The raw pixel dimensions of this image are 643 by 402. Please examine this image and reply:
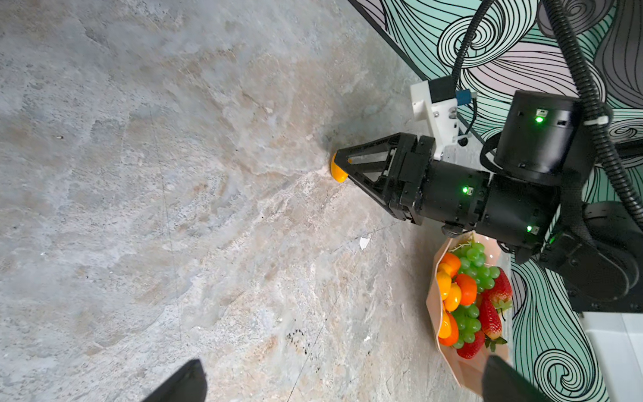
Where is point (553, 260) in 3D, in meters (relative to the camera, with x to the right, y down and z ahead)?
(0.176, 0.042, 0.205)

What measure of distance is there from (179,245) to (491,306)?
457mm

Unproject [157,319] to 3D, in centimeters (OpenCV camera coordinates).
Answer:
(-12.2, 8.3, 22.9)

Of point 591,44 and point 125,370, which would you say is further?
point 591,44

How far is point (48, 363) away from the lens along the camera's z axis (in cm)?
19.2

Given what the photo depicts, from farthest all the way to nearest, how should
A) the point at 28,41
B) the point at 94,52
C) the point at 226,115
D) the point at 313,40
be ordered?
1. the point at 313,40
2. the point at 226,115
3. the point at 94,52
4. the point at 28,41

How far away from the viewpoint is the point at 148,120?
0.241 m

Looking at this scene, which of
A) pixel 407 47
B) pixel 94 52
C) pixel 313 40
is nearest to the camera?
pixel 94 52

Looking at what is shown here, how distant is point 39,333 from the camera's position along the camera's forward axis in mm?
191

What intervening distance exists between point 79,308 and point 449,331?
388 mm

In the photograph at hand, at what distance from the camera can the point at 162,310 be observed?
0.759 ft

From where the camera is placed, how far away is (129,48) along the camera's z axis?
9.40 inches

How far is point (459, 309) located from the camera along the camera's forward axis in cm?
44.2

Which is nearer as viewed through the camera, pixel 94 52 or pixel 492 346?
pixel 94 52

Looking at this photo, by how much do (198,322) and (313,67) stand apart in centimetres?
28.4

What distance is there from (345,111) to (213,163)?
0.189 meters

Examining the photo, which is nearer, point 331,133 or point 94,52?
point 94,52

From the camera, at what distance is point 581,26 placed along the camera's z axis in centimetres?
41.8

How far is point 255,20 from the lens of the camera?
0.311 metres

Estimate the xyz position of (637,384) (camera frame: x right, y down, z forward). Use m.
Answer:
(0.232, 0.126, 0.191)

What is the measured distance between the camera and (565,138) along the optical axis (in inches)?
7.84

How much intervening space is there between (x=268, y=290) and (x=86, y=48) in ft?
0.741

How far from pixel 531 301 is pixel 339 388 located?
64.1 centimetres
